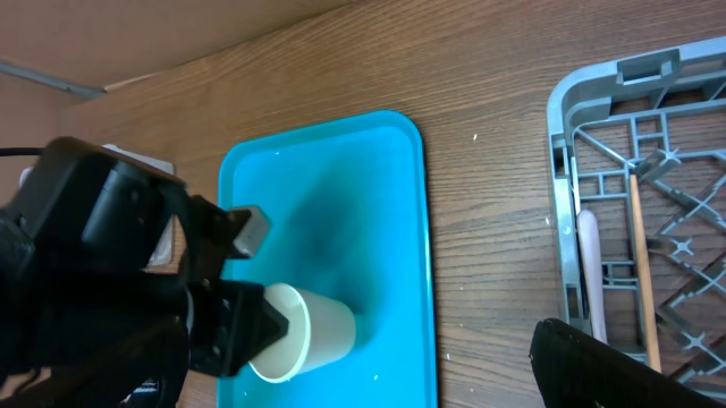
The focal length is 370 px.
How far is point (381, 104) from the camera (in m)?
0.415
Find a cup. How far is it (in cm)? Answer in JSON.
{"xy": [315, 343], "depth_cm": 30.0}
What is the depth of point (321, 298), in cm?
33.4
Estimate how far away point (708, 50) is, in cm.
20.2
